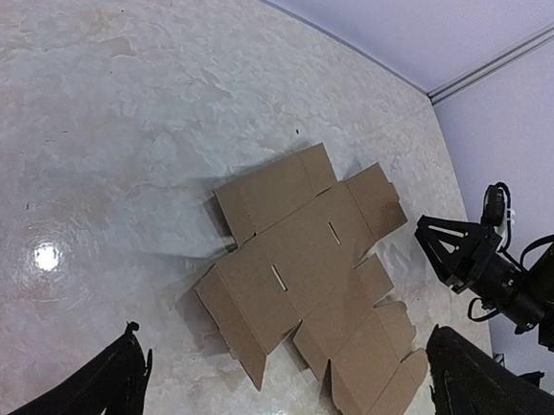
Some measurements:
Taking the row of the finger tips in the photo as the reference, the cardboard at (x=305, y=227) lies above it.
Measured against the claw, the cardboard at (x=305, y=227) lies right.
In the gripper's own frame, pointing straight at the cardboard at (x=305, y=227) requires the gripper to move down.
